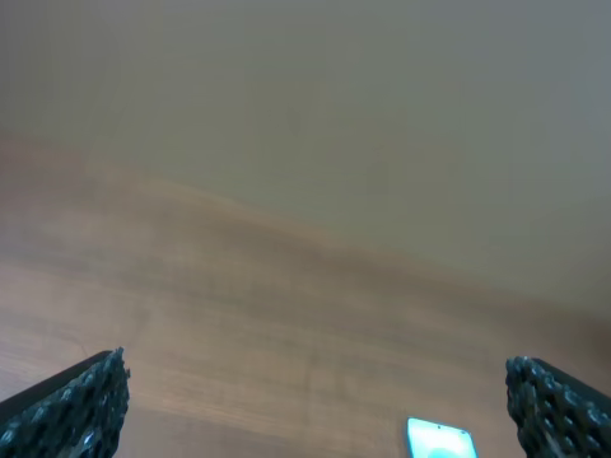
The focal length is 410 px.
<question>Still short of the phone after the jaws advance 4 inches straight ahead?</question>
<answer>yes</answer>
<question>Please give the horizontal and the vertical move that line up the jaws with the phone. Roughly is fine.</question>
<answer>4 inches to the right, 11 inches down</answer>
